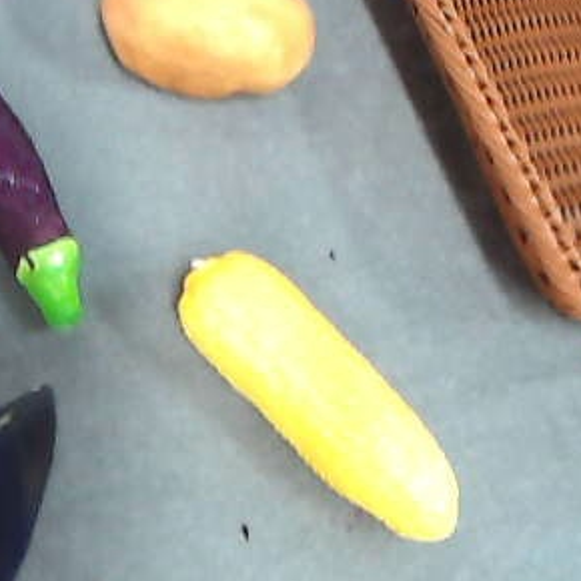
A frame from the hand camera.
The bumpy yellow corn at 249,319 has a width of 0.040 m.
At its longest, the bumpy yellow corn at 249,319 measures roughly 0.136 m.
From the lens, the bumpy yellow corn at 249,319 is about 0.328 m away.
